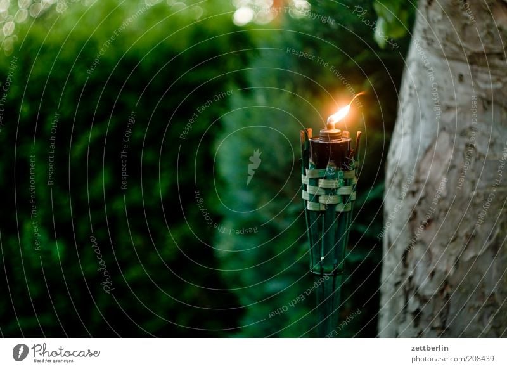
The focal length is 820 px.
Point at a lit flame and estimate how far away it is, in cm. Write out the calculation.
Pixel: (342, 111)
Edges: (328, 123), (364, 91)
Size in pixels = √((364 − 328)² + (123 − 91)²) = 48 px
Real size ≈ 7.1 cm
Distance from the camera = focal length × real size / size in pixels = 820 × 7.1 / 48 = 121.3 cm
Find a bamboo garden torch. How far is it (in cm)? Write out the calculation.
Pixel: (328, 208)
Edges: (324, 336), (332, 115)
Size in pixels = √((332 − 324)² + (336 − 115)²) = 221 px
Real size ≈ 32.4 cm
Distance from the camera = focal length × real size / size in pixels = 820 × 32.4 / 221 = 120.2 cm
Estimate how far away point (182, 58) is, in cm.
164.4
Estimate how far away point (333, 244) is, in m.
1.206
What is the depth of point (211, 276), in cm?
172.8
